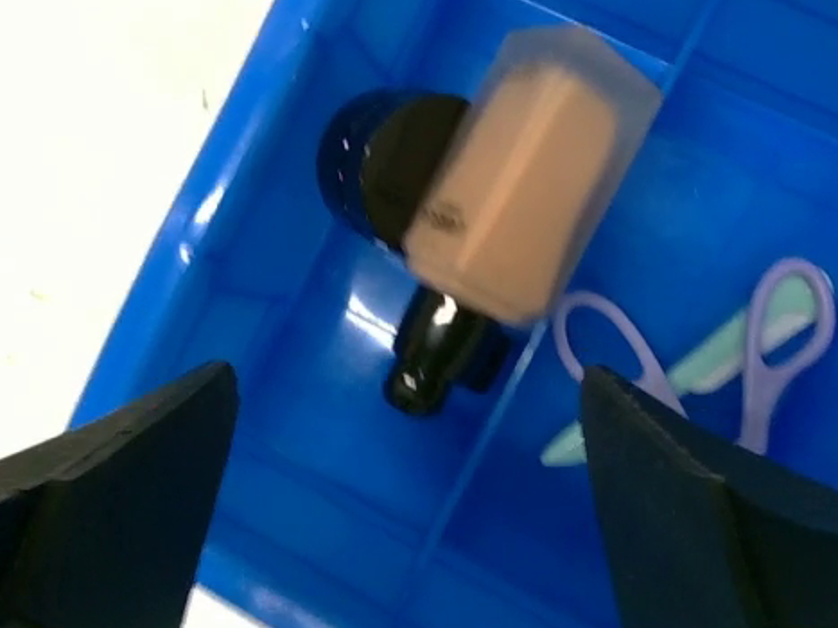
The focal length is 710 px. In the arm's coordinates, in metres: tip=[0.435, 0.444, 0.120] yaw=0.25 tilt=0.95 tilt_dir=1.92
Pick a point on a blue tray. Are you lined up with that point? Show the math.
Blue tray: at (817, 60)
Where the gripper would land if it went straight down: (437, 370)
Error right in the picture: about 0.101 m
Error up in the picture: about 0.081 m
Picture right, in the arm's axes = (cos(yaw), sin(yaw)) = (cos(0.25), sin(0.25)) = (0.969, 0.247)
Picture up, in the arm's axes = (-sin(yaw), cos(yaw)) = (-0.247, 0.969)
Move = error right * picture right + error up * picture up = 0.101 * (0.969, 0.247) + 0.081 * (-0.247, 0.969) = (0.078, 0.103) m
Target = tip + move = (0.435, 0.444) + (0.078, 0.103) = (0.513, 0.547) m
Length of the move = sqrt(0.078^2 + 0.103^2) = 0.129 m
Lined up (within 0.02 m)? 0.129 >= 0.02, so no
